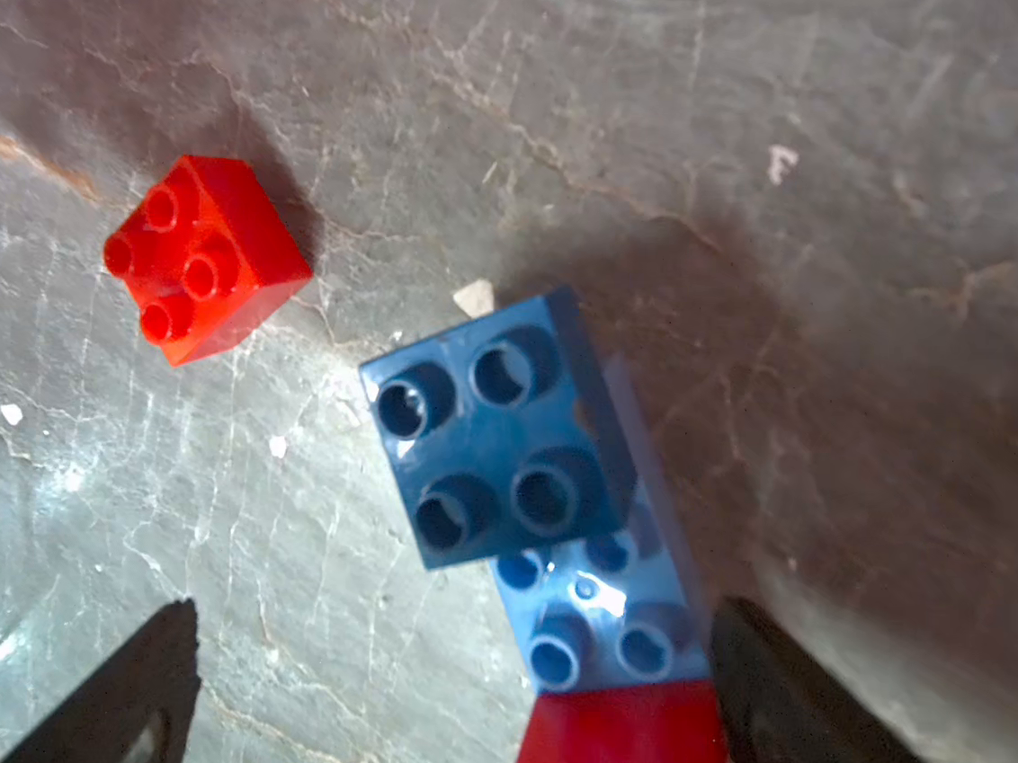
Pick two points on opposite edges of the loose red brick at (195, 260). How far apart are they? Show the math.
Real size ≈ 3.5 cm
Edges: (133, 299), (276, 210)
Size in pixels = sqrt((276 - 133)^2 + (299 - 210)^2) = 168 px
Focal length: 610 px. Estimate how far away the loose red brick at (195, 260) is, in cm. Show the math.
Distance from the camera = focal length * real size / size in pixels = 610 * 3.5 / 168 = 12.7 cm
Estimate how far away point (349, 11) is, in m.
0.129
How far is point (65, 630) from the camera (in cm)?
19.2
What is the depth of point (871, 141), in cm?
9.7
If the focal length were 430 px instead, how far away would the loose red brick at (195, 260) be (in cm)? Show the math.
Distance from the camera = focal length * real size / size in pixels = 430 * 3.5 / 168 = 9.0 cm
